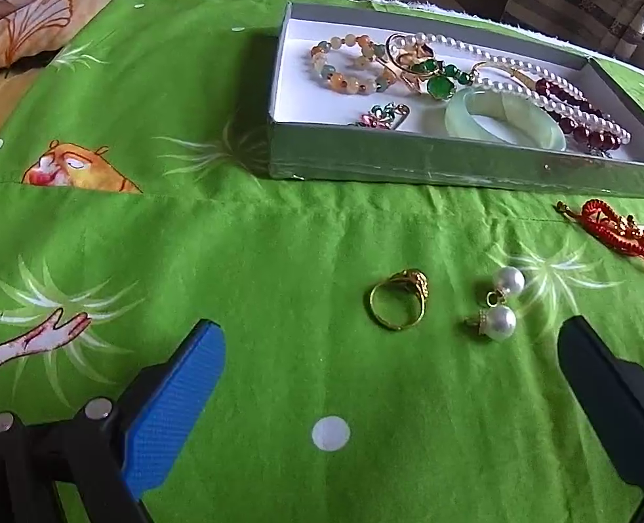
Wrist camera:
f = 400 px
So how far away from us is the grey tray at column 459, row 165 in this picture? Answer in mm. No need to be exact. 183
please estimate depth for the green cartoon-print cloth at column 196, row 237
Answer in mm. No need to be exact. 163
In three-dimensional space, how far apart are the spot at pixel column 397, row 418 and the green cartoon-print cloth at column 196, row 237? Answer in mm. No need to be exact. 105
